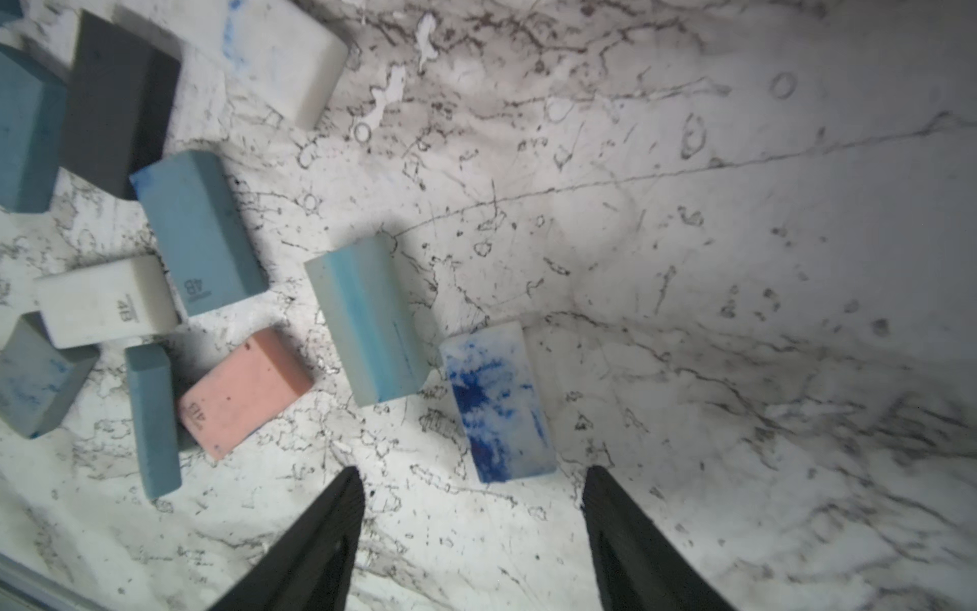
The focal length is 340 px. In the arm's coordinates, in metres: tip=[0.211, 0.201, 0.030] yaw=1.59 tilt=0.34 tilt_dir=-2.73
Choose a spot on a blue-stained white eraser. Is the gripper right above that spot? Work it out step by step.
Blue-stained white eraser: pixel (497, 401)
Going straight down, the gripper lands at: (483, 461)
Gap right in the image ≈ 0.003 m
Gap up in the image ≈ 0.020 m
Image right, in the arm's axes = (cos(yaw), sin(yaw)) = (cos(1.59), sin(1.59)) = (-0.019, 1.000)
Image up, in the arm's axes = (-sin(yaw), cos(yaw)) = (-1.000, -0.019)
Move = gap right · image right + gap up · image up = 0.003 · (-0.019, 1.000) + 0.020 · (-1.000, -0.019) = (-0.020, 0.003) m
Target = tip + move = (0.211, 0.201) + (-0.020, 0.003) = (0.191, 0.204) m
Length of the move = √((-0.020)² + 0.003²) = 0.02022 m
Lined up (within 0.02 m)? 0.02022 ≥ 0.02, so no
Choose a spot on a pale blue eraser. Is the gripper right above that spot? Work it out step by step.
Pale blue eraser: pixel (368, 323)
Going straight down, the gripper lands at: (483, 461)
Gap right in the image ≈ -0.034 m
Gap up in the image ≈ 0.043 m
Image right, in the arm's axes = (cos(yaw), sin(yaw)) = (cos(1.59), sin(1.59)) = (-0.019, 1.000)
Image up, in the arm's axes = (-sin(yaw), cos(yaw)) = (-1.000, -0.019)
Move = gap right · image right + gap up · image up = -0.034 · (-0.019, 1.000) + 0.043 · (-1.000, -0.019) = (-0.042, -0.035) m
Target = tip + move = (0.211, 0.201) + (-0.042, -0.035) = (0.169, 0.166) m
Length of the move = √((-0.042)² + (-0.035)²) = 0.055 m
Lined up (within 0.02 m)? 0.055 ≥ 0.02, so no
